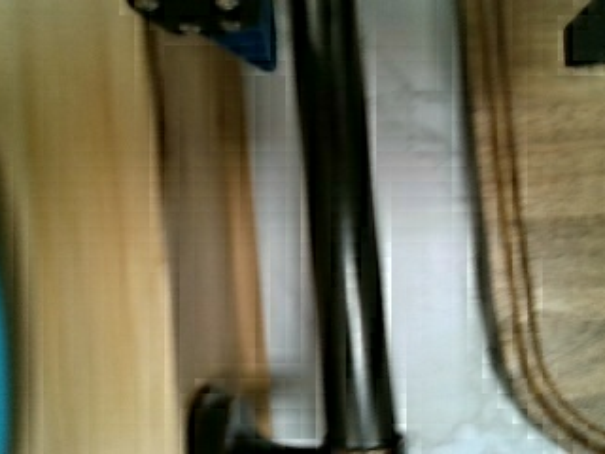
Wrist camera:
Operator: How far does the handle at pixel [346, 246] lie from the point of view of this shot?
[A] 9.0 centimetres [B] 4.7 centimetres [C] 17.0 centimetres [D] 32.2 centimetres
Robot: [C] 17.0 centimetres
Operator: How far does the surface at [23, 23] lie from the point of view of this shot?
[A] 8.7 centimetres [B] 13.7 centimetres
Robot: [B] 13.7 centimetres
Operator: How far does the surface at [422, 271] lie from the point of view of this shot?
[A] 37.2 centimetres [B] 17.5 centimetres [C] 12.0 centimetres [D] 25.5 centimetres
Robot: [D] 25.5 centimetres
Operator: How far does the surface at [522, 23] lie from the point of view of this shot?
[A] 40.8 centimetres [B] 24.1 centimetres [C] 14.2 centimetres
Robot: [B] 24.1 centimetres
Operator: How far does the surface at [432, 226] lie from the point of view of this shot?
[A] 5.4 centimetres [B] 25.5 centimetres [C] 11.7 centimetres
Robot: [B] 25.5 centimetres
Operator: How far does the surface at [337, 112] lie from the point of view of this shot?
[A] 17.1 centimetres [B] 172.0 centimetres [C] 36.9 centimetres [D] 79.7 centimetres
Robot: [A] 17.1 centimetres
